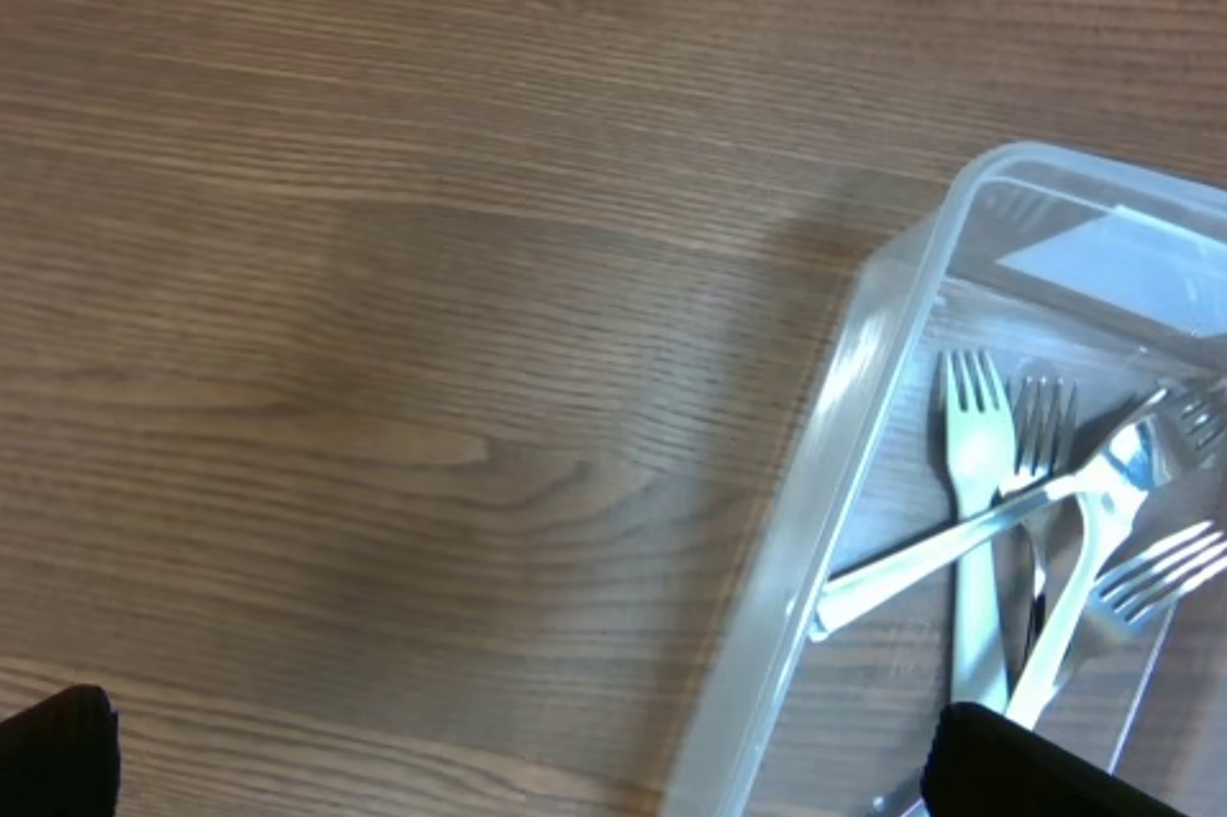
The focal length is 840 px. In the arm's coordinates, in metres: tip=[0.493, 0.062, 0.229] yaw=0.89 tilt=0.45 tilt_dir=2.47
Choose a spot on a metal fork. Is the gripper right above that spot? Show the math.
Metal fork: at (1136, 590)
Where the gripper would land: (530, 519)
Error right in the image ~ 0.238 m
Error up in the image ~ -0.024 m
Image right, in the arm's axes = (cos(yaw), sin(yaw)) = (cos(0.89), sin(0.89)) = (0.629, 0.777)
Image up, in the arm's axes = (-sin(yaw), cos(yaw)) = (-0.777, 0.629)
Move = error right * image right + error up * image up = 0.238 * (0.629, 0.777) + (-0.024) * (-0.777, 0.629) = (0.168, 0.170) m
Target = tip + move = (0.493, 0.062) + (0.168, 0.170) = (0.661, 0.232) m
Length of the move = sqrt(0.168**2 + 0.170**2) = 0.239 m
Lined up (within 0.02 m)? 0.239 >= 0.02, so no
